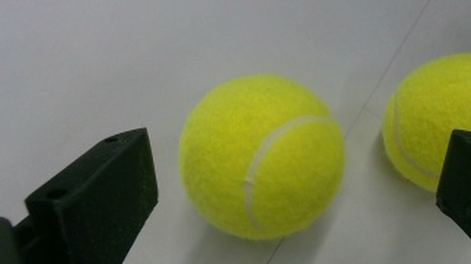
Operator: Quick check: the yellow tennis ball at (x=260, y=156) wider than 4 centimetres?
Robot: Yes.
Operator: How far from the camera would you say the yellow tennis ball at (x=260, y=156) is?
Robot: 101 millimetres.
